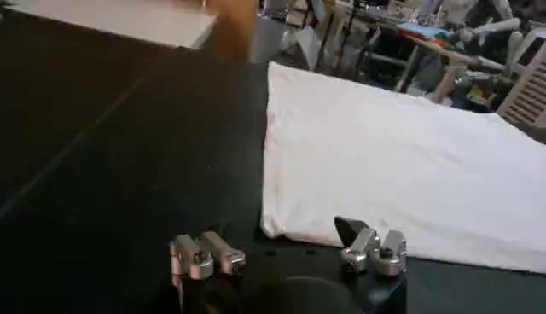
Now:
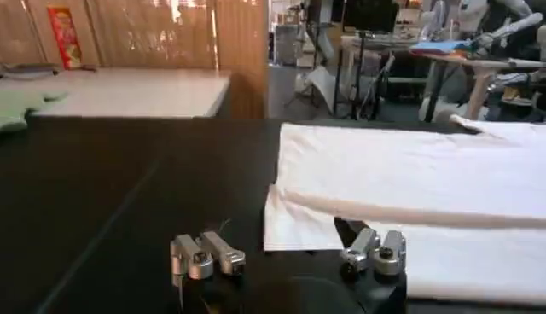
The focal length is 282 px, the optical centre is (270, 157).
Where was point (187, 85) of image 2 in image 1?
[173, 14]
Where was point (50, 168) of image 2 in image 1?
[34, 64]
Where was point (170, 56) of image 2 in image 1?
out of view
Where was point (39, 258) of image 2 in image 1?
[37, 134]
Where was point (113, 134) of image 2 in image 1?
[97, 45]
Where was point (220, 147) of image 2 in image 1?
[202, 77]
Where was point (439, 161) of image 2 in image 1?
[387, 124]
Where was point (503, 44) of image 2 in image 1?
[480, 42]
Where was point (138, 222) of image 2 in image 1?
[125, 122]
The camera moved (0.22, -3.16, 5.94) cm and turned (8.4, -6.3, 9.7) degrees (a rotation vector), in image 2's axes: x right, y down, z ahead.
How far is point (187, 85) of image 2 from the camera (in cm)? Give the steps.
Match in image 1: (173, 14)
Lens distortion: small
Corrected for the turn = (173, 14) rotated by (-8.4, 6.3, -9.7) degrees = (194, 80)
Parallax in x = 194 - 187 = 7 px, too small to triangulate
Depth ≈ 83.9 cm
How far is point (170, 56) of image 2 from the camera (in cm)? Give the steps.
Match in image 1: out of view, so can't triangulate
Depth ≈ 120.0 cm
